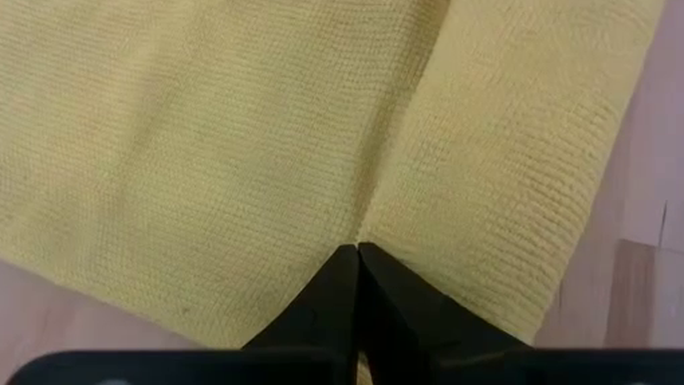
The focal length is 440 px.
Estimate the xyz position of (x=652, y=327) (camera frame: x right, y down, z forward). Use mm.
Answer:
(69, 30, 101)

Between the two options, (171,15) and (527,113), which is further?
(171,15)

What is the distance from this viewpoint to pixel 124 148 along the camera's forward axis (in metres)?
0.120

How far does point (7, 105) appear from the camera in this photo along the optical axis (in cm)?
12.7

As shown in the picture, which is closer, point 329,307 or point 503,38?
point 329,307

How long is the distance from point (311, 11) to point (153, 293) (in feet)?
0.295

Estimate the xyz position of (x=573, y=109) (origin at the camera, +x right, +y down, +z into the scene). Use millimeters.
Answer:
(51, -18, 99)

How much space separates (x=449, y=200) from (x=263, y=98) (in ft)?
0.191

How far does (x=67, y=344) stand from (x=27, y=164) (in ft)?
0.177

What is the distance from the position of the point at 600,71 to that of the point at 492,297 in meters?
0.056

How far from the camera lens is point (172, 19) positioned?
12.8 cm

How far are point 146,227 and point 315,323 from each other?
71 millimetres

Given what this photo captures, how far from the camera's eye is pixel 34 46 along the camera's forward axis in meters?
0.131

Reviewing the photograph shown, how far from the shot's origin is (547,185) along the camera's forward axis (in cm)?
9.6

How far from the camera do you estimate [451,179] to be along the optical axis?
0.103 m

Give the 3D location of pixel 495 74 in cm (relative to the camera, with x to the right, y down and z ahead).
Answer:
(3.6, -2.8, 10.4)

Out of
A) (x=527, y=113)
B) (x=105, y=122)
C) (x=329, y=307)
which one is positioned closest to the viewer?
(x=329, y=307)

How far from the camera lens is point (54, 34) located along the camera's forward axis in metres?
0.131

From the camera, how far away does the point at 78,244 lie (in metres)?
0.116

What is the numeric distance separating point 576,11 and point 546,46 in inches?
0.41

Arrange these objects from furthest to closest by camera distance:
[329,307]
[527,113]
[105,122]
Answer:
[105,122] > [527,113] > [329,307]

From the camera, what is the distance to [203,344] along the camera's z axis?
0.353 feet

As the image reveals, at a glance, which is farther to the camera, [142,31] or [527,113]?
[142,31]
